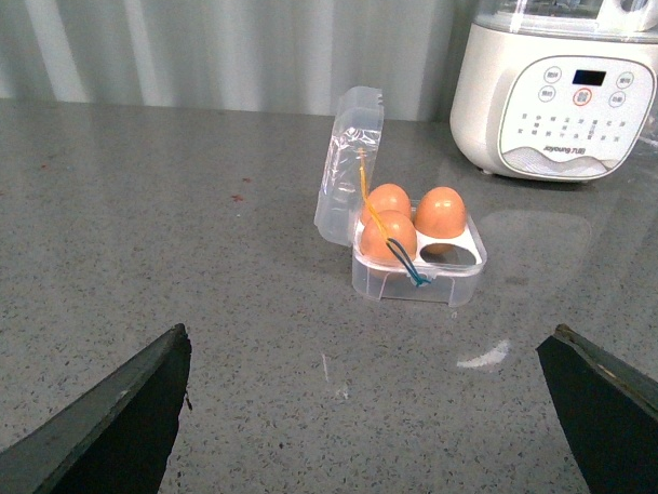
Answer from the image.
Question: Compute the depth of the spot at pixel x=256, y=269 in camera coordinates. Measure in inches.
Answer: 13.8 inches.

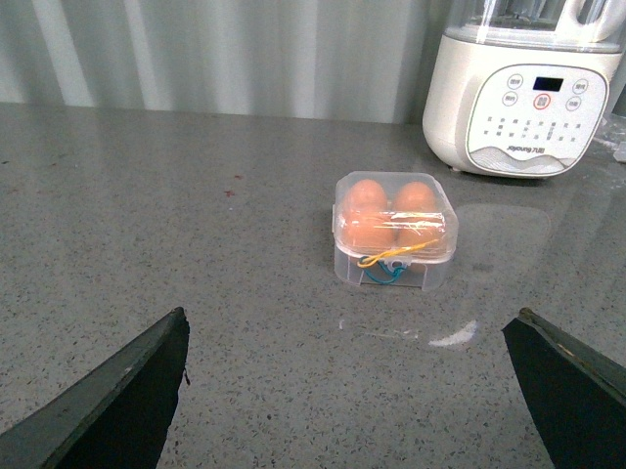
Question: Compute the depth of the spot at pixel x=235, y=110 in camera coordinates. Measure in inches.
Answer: 29.0 inches.

